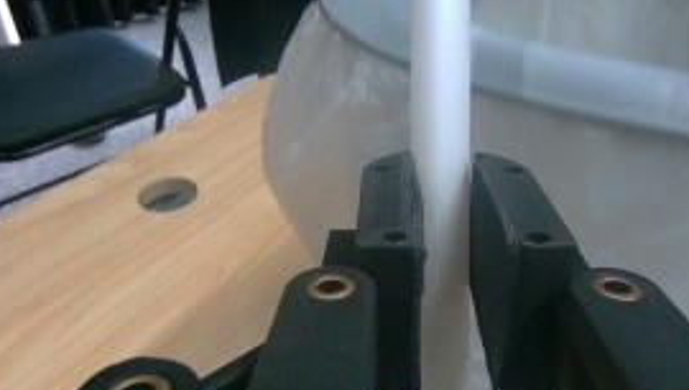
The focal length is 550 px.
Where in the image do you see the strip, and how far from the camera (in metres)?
(440,31), 0.104 metres

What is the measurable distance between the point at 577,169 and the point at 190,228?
37.7 cm

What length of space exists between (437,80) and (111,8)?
2474 millimetres

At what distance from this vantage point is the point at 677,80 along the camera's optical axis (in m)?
0.110

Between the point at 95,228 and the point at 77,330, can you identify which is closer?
the point at 77,330

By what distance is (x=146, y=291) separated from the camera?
39.9 cm

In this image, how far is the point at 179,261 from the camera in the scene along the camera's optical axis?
0.424m

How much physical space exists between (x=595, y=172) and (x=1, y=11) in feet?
6.252

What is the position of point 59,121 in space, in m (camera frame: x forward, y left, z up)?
(0.923, 0.456, 0.120)

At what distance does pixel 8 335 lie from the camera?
14.60 inches

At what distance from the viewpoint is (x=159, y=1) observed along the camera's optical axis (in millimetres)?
2442

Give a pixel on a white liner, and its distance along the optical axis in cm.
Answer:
[667, 210], 11.7 cm

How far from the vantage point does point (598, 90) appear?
0.114m

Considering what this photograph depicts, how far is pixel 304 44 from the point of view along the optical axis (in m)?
0.176

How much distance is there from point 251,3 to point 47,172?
669 millimetres

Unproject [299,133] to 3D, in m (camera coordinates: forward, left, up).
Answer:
(0.174, 0.014, 0.019)

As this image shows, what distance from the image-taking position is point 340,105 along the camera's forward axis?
0.151 m

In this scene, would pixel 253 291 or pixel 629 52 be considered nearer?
pixel 629 52

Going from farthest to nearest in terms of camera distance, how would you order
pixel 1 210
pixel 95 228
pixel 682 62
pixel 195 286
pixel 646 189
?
pixel 1 210 > pixel 95 228 > pixel 195 286 > pixel 682 62 > pixel 646 189
